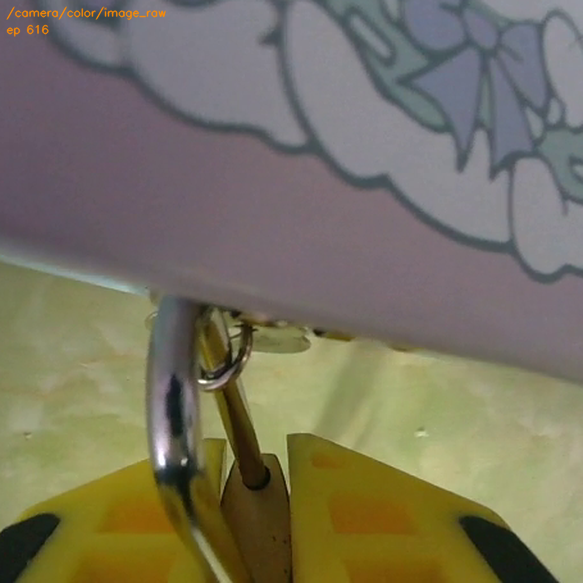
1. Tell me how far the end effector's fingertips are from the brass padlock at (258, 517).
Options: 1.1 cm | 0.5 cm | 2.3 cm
2.3 cm
